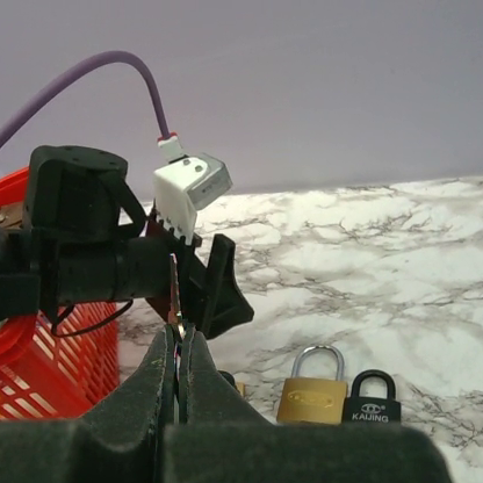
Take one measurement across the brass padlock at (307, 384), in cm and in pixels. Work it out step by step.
Actual span ≈ 6.4 cm
Edges: (286, 380), (346, 392)
Span in the image = sqrt((346 - 286)^2 + (392 - 380)^2) = 61 px
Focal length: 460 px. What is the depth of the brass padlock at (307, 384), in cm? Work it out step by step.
Distance = focal length * actual span / span in the image = 460 * 6.4 / 61 = 48.3 cm
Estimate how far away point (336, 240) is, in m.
0.641
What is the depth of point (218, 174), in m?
0.374
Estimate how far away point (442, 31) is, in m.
0.523
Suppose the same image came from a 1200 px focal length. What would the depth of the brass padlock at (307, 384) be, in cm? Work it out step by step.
Distance = focal length * actual span / span in the image = 1200 * 6.4 / 61 = 125.9 cm
